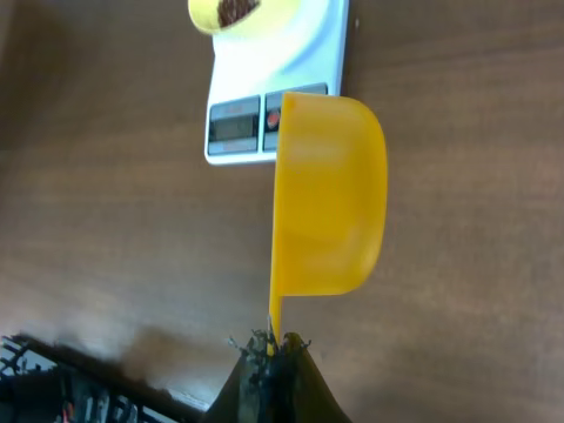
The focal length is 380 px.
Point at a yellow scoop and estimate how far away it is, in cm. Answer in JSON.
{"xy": [329, 182], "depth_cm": 10.6}
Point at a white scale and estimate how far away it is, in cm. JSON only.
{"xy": [290, 60], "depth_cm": 35.1}
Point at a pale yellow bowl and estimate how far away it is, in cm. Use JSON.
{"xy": [269, 17], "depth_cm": 31.9}
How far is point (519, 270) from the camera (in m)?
0.249
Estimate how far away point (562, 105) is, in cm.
25.6
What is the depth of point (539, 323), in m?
0.238
